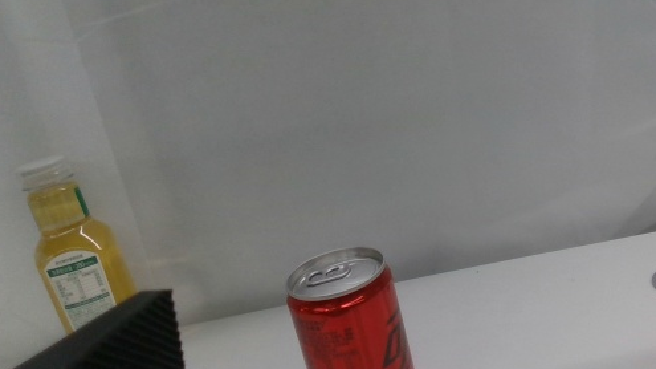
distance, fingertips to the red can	7.2 inches
